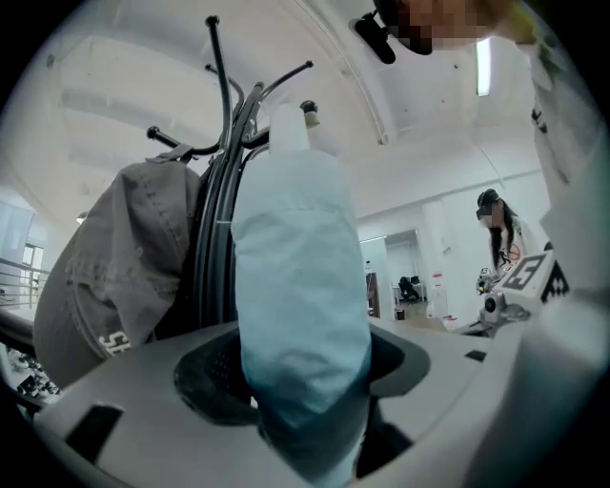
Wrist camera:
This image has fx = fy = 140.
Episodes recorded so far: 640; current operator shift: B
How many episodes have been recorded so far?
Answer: 640 episodes
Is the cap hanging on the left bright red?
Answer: No, the cap on the left is a dull grey-brown.
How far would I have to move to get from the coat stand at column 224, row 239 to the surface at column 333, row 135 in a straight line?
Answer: 2.85 m
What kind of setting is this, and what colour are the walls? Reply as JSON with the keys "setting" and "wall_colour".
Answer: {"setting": "indoor room", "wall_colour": "white"}
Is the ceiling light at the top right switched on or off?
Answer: switched on
